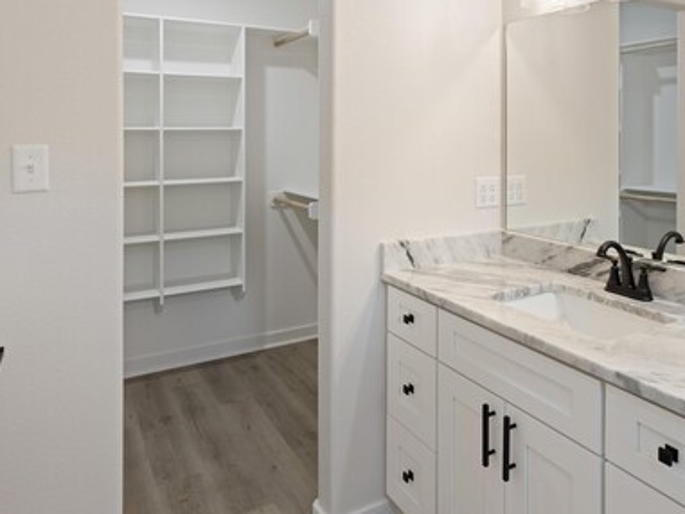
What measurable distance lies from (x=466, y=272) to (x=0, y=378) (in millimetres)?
1398

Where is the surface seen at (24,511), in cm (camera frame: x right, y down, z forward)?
(-81, 65, 169)

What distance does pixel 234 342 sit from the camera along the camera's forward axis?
420cm

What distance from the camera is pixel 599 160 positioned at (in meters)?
2.10

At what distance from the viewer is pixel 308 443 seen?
294 cm

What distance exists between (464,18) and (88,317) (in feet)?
5.33

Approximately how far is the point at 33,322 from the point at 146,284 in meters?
2.27

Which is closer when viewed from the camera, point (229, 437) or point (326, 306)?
point (326, 306)

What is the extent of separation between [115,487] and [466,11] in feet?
6.39

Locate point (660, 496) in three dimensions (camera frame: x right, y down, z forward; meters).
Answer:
(0.60, 0.45, 1.13)

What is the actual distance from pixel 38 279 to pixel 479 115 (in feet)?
5.14

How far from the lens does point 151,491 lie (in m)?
2.59

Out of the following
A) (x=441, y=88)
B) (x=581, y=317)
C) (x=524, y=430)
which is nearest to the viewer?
(x=524, y=430)

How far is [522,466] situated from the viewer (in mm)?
1531

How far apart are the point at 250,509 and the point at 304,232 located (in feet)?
7.41

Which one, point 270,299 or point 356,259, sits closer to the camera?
point 356,259

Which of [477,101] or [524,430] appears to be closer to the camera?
[524,430]

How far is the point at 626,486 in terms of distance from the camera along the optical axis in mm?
1212

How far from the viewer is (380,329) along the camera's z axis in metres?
2.23

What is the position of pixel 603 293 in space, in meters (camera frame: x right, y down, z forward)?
(0.80, 0.11, 1.84)

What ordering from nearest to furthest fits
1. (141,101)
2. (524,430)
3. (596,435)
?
(596,435), (524,430), (141,101)

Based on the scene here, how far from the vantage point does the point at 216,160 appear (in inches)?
160

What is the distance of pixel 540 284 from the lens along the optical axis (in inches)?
77.5
